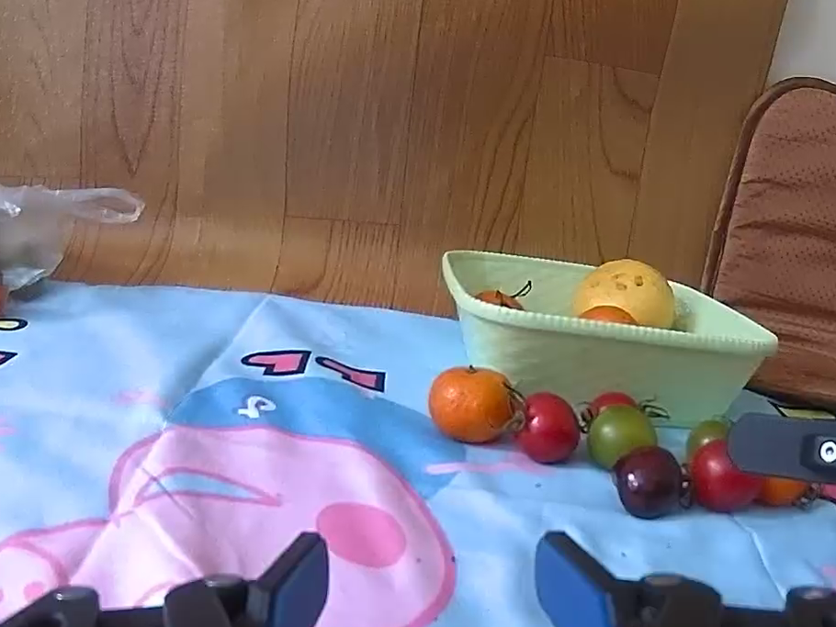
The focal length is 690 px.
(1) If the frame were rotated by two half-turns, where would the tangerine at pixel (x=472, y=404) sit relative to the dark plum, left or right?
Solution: left
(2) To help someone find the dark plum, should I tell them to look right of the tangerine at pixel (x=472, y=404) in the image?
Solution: yes
